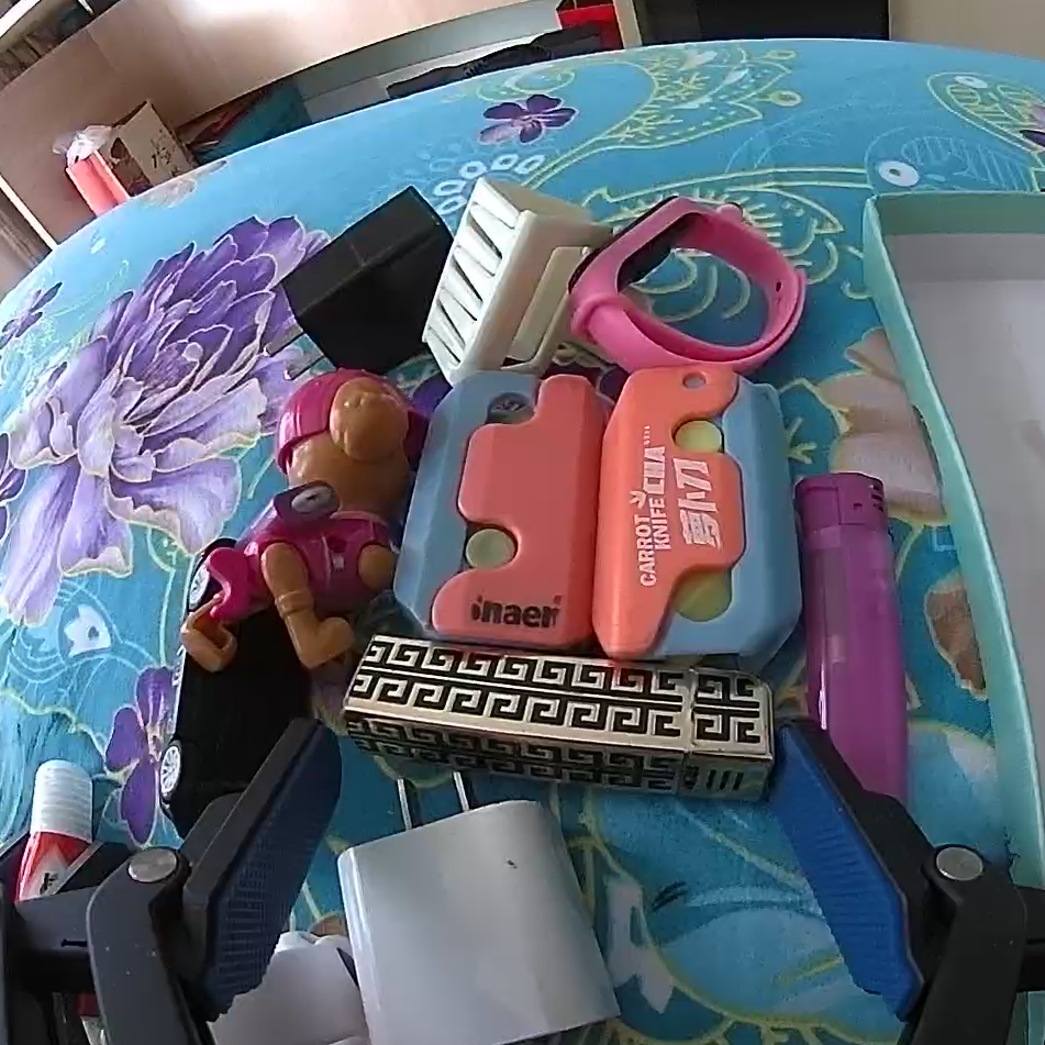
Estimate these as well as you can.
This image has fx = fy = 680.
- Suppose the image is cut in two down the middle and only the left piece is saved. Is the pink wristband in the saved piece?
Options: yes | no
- no
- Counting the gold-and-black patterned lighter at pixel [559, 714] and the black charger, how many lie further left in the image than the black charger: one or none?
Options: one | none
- none
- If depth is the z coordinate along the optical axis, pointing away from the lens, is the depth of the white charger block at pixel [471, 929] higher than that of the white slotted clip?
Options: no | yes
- no
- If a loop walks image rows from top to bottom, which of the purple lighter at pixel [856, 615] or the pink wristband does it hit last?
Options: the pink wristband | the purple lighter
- the purple lighter
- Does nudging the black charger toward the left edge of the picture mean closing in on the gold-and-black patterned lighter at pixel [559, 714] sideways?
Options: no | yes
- no
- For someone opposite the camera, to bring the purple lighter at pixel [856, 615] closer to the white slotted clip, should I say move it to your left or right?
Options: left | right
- right
